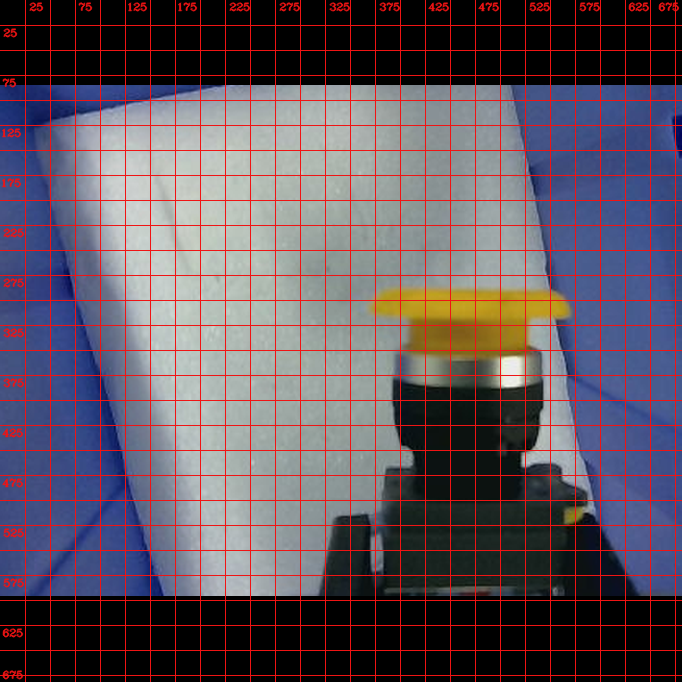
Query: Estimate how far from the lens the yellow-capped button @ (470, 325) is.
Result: 136 mm
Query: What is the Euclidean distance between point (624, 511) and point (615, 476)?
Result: 14 mm
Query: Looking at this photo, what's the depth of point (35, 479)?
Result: 218 mm
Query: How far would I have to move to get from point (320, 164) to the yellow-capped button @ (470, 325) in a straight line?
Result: 155 mm
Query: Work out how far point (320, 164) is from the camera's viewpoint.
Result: 275 mm
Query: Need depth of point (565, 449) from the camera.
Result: 290 mm
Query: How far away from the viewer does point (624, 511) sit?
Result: 263 mm
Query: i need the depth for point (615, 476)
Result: 261 mm
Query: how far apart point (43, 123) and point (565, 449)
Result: 227 mm
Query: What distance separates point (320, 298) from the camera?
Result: 279 mm
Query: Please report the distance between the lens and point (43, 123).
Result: 274 mm
